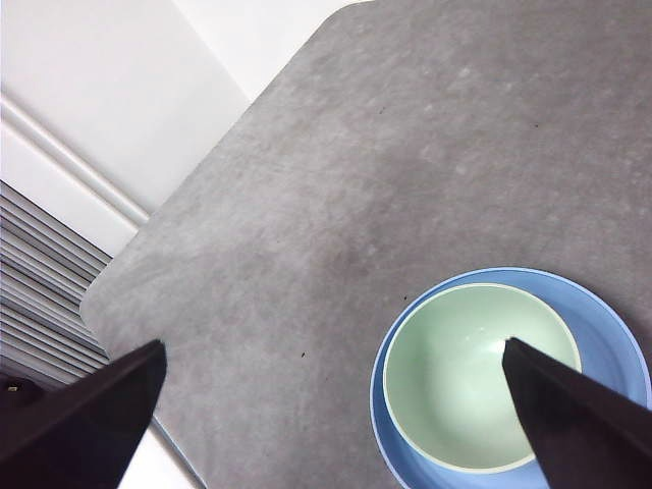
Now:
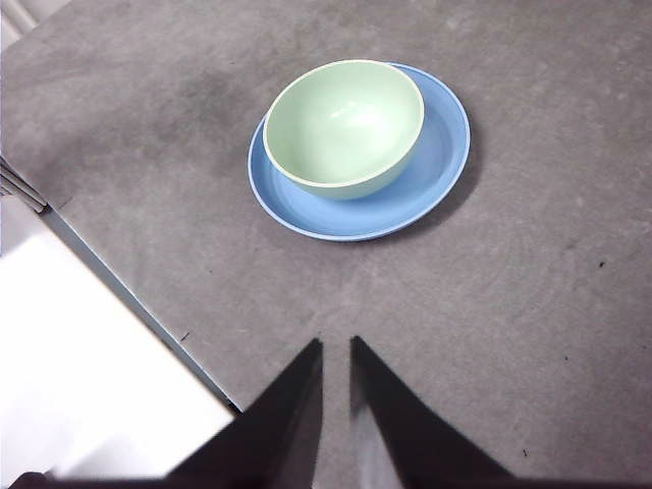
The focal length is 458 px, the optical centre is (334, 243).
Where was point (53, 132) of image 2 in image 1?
[144, 330]
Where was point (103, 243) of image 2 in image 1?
[180, 433]
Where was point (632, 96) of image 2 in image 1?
out of view
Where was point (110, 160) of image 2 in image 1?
[186, 349]
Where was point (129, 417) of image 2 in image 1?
out of view
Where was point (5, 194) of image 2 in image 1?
hidden
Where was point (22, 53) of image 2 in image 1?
[123, 261]
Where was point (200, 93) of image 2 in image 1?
[253, 274]
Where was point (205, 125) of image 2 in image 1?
[258, 305]
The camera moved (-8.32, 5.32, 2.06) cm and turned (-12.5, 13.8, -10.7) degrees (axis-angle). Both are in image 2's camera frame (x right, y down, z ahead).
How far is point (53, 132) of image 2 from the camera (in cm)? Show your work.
Same point in image 1: (144, 330)
Lens distortion: small
Without the rotation = (144, 330) rotated by (12.5, -13.8, 10.7) degrees = (-5, 181)
Shift in x = -5 − 53 = -58 px
Pixels from centre = -5 − 334 = -339 px
Depth = (focal length × move right − pixels from centre × move ahead) ÷ shift = (458 × (-8.32) − (-339) × 2.06) ÷ (-58) = (-3810.56 − (-698.34)) ÷ (-58) = -3112.22 ÷ (-58) = 53.7 cm
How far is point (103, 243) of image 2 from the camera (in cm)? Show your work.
Same point in image 1: (180, 433)
Lens distortion: small
Without the rotation = (180, 433) rotated by (12.5, -13.8, 10.7) degrees = (31, 297)
Shift in x = 31 − 103 = -72 px
Pixels from centre = 31 − 334 = -303 px
Depth = (focal length × move right − pixels from centre × move ahead) ÷ shift = (458 × (-8.32) − (-303) × 2.06) ÷ (-72) = (-3810.56 − (-624.18)) ÷ (-72) = -3186.38 ÷ (-72) = 44.3 cm
